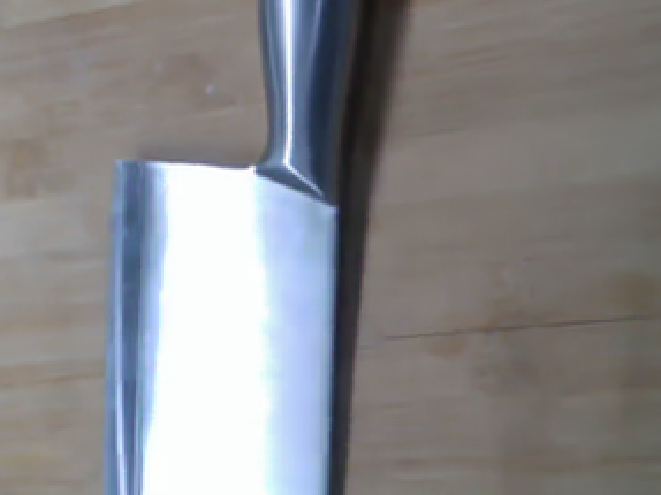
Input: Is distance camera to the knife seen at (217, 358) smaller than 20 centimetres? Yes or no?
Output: No.
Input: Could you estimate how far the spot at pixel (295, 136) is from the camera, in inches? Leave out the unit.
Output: 12.4
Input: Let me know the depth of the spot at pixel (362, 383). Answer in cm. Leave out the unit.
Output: 32.6
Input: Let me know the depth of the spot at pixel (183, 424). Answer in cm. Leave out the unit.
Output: 34.7
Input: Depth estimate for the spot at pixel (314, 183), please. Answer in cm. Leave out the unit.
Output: 31.8
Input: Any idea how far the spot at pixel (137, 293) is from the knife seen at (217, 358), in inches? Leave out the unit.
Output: 1.4
